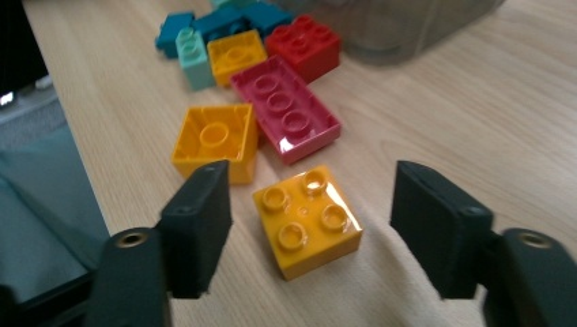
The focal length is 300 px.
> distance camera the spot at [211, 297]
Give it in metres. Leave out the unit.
0.113
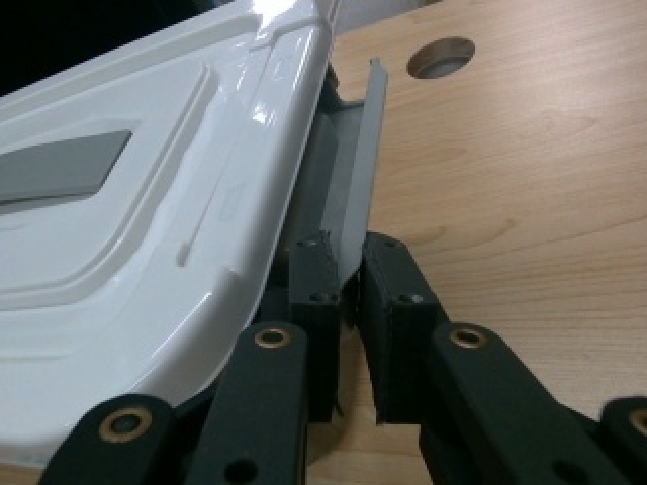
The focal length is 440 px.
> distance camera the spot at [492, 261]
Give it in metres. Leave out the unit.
0.213
